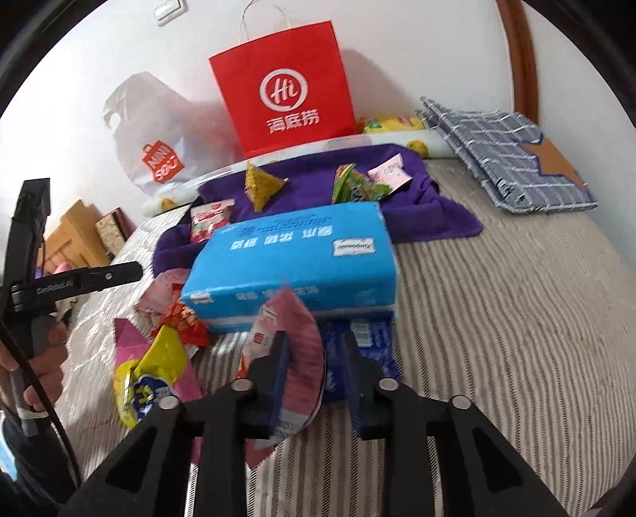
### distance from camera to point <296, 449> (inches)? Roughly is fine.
5in

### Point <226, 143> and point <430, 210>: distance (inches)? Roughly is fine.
17in

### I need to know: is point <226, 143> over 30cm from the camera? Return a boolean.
true

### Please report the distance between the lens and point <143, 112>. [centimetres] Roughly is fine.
30cm

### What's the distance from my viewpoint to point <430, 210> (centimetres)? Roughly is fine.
20cm

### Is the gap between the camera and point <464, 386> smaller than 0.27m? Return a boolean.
true

